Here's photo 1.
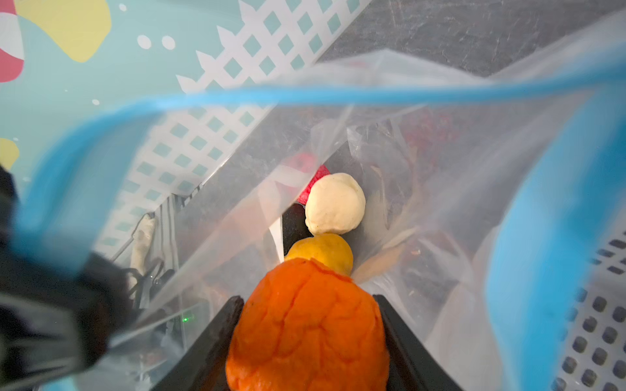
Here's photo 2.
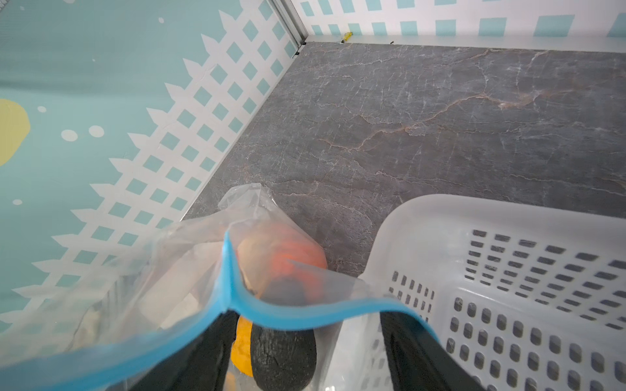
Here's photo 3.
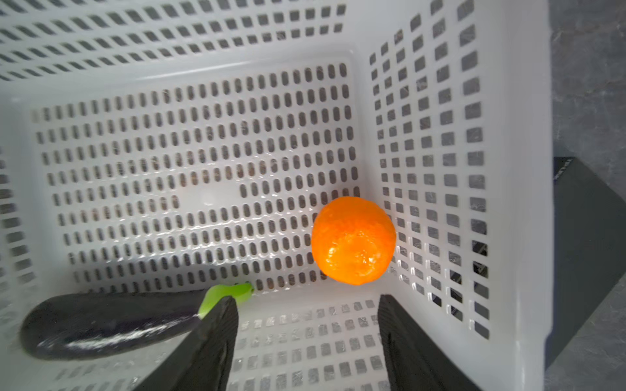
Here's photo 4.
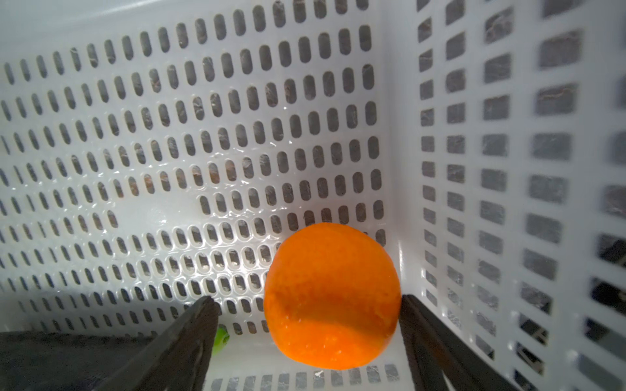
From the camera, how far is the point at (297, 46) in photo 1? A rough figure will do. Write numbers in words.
Fifty-one centimetres

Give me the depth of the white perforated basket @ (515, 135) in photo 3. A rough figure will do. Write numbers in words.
Nine centimetres

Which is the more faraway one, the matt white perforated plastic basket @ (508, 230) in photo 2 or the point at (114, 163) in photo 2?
The point at (114, 163) in photo 2

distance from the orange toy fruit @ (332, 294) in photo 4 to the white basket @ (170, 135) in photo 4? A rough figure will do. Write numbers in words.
Eleven centimetres

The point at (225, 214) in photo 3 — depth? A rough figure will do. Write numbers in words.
Nineteen centimetres

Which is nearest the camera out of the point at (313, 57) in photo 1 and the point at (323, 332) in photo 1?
The point at (323, 332) in photo 1

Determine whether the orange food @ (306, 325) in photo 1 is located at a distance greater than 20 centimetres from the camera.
No

